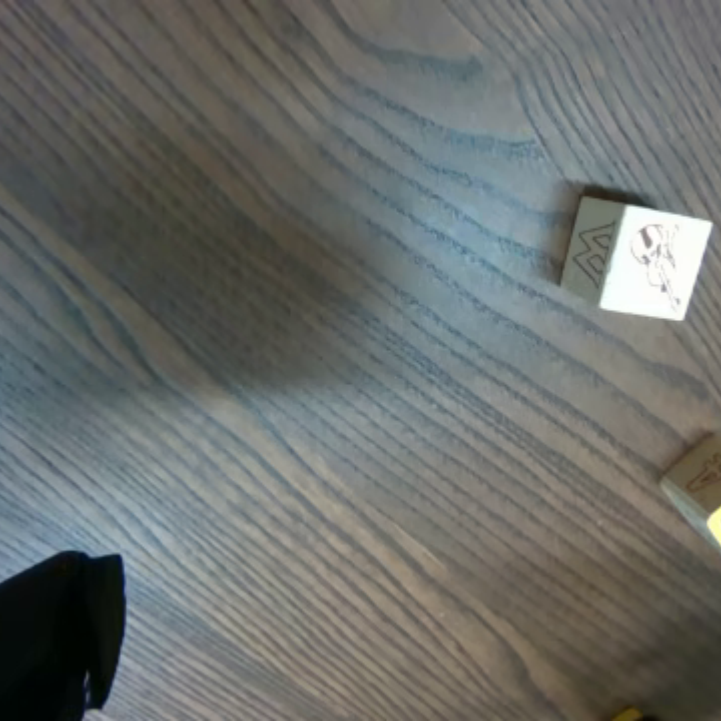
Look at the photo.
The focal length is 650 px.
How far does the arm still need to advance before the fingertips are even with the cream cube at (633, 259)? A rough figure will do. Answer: 11 cm
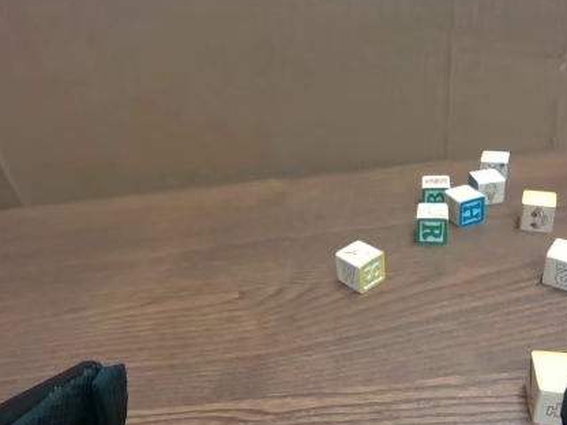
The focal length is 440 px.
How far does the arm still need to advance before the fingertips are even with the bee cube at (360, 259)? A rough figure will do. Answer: 26 cm
